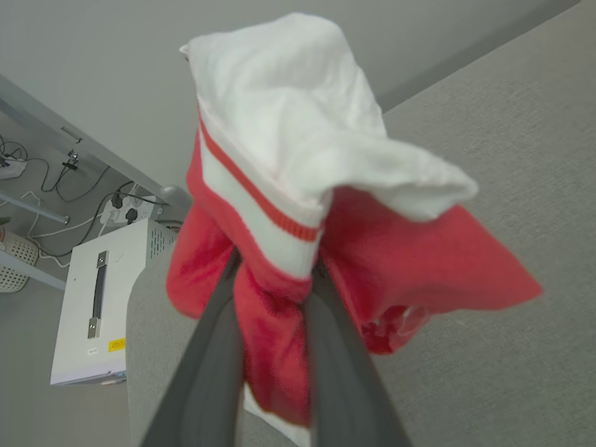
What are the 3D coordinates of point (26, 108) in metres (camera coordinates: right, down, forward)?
(-0.377, -0.161, 0.366)

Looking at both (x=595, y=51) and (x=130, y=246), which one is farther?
(x=130, y=246)

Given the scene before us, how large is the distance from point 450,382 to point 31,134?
213.7 centimetres

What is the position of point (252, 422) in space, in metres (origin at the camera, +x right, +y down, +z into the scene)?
(-0.039, 0.174, 0.263)

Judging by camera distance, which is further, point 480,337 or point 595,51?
point 595,51

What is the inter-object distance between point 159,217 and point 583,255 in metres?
0.95

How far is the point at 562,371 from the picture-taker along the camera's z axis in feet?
0.70

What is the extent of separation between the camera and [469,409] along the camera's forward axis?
22.2 cm

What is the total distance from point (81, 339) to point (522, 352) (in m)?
0.74

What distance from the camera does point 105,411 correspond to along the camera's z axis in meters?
0.72

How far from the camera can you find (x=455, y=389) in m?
0.23

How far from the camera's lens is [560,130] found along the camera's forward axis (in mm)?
278

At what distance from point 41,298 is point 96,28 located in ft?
3.41

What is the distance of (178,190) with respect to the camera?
0.61 m

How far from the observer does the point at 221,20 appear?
366mm

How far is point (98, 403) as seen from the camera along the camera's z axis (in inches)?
29.09

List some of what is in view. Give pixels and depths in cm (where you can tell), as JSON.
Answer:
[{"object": "basket", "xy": [13, 280], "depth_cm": 96.1}, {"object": "garment", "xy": [294, 185]}]

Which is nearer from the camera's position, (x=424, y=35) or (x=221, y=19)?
(x=221, y=19)
